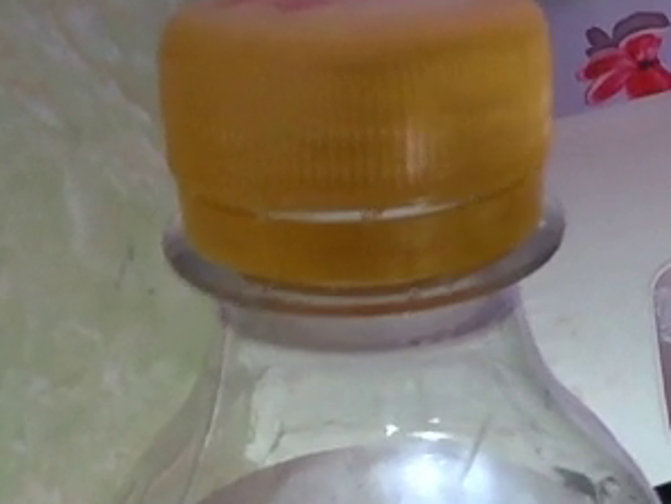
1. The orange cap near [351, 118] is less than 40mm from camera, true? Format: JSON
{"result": false}
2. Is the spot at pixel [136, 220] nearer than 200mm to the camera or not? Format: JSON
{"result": false}
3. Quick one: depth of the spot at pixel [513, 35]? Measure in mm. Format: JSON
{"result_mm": 69}
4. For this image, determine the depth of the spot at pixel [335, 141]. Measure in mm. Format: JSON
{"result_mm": 66}
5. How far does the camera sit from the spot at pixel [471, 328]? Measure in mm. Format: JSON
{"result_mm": 75}
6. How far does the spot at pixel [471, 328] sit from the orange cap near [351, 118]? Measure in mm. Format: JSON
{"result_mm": 21}
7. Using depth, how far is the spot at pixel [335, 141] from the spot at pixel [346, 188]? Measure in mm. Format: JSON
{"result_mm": 4}
